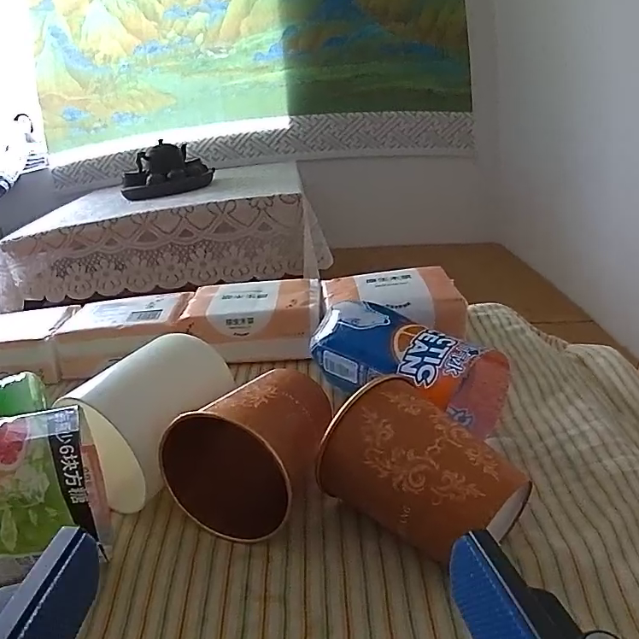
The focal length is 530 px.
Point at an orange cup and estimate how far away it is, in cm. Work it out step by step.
Position in the image: (238, 457)
Opposite edges: (224, 395), (286, 520)
Apparent span = sqrt((286 - 224)**2 + (520 - 395)**2) = 140 px
Actual span ~ 6.7 cm
Depth = focal length * actual span / apparent span = 530 * 6.7 / 140 = 25.4 cm
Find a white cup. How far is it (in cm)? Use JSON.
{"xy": [172, 376], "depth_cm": 29.0}
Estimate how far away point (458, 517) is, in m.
0.202
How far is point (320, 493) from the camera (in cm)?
28.9
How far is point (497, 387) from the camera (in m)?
0.296
